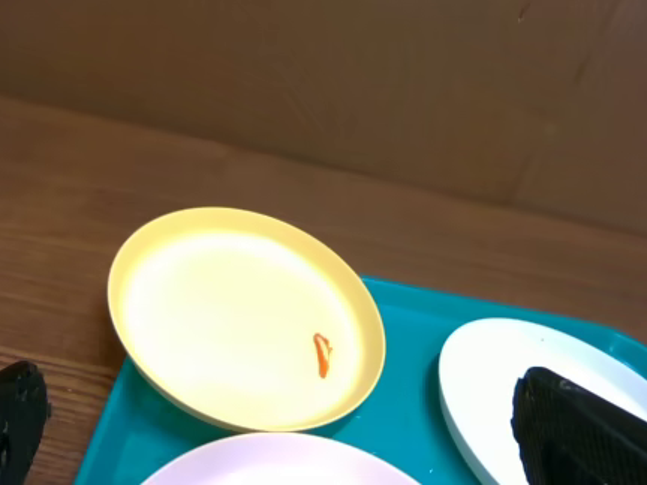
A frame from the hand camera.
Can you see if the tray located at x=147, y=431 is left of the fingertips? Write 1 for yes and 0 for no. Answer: 1
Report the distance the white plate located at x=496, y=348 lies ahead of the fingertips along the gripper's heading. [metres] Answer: 0.213 metres.
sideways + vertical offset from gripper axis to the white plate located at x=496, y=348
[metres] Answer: Right: 0.162 metres, down: 0.176 metres.
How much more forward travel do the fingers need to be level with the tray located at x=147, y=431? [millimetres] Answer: 110 millimetres.
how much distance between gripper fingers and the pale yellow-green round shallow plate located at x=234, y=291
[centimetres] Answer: 25.7 centimetres.
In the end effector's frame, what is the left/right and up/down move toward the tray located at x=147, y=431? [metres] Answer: Left: 0.070 metres, down: 0.144 metres.
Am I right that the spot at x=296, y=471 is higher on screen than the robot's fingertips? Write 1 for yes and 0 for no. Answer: 0.
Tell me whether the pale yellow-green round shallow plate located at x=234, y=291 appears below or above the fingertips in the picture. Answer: Above.
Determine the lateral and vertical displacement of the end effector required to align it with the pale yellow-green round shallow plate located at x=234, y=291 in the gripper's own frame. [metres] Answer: Left: 0.033 metres, down: 0.129 metres.
